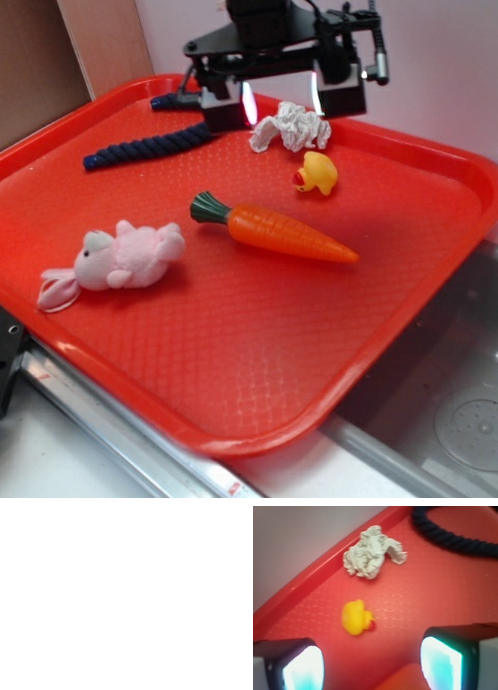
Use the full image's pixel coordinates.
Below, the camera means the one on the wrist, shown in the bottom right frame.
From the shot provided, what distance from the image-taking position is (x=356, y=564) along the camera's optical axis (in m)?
0.14

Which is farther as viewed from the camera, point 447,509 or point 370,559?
point 447,509

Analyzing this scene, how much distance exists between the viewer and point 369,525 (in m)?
0.16

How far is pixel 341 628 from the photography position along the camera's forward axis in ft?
0.47

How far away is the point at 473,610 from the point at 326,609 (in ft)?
0.52

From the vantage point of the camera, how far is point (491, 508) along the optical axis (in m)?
0.18

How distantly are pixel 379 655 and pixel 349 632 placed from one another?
1.48 inches

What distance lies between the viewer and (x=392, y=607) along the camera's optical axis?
0.15m

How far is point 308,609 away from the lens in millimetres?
149

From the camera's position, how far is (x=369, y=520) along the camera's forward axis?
165mm

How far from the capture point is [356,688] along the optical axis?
12.7 cm

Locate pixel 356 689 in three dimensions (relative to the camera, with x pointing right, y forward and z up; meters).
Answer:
(-0.018, 0.126, -0.087)

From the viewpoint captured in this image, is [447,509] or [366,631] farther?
[447,509]

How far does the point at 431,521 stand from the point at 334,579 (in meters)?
0.13

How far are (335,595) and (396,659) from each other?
0.09 m

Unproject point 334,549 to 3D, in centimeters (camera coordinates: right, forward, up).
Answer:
(-4.6, 15.5, 5.6)

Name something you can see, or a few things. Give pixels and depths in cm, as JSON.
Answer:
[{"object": "duck", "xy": [355, 616], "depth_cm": 12.2}]
